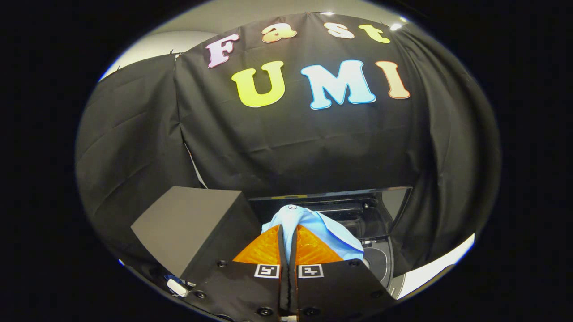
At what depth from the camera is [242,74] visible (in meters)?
0.728

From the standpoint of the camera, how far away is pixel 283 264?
0.243ft

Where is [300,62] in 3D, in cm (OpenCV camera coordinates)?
(5.3, -70.9, 64.8)

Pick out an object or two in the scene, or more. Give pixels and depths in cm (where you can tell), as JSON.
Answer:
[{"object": "plain dark grey box", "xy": [192, 223], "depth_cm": 25.0}, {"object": "washing machine", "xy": [380, 264]}]

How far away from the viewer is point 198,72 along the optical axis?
0.694 m

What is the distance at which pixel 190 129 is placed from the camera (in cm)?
86.5

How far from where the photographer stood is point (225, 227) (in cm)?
28.3

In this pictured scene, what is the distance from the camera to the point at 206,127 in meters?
0.884

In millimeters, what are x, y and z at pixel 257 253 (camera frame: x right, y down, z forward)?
(-24, 71, 86)

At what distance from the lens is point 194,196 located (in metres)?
0.358

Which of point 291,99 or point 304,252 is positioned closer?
point 304,252

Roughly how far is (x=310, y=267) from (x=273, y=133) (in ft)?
2.882

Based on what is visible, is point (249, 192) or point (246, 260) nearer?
point (246, 260)

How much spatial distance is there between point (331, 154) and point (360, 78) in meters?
0.567

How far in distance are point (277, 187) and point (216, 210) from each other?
74.0 centimetres

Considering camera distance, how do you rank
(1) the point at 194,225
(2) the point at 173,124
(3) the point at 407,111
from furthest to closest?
(2) the point at 173,124, (3) the point at 407,111, (1) the point at 194,225

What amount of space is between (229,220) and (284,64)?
3.075 feet

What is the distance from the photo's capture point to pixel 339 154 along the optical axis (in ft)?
2.790
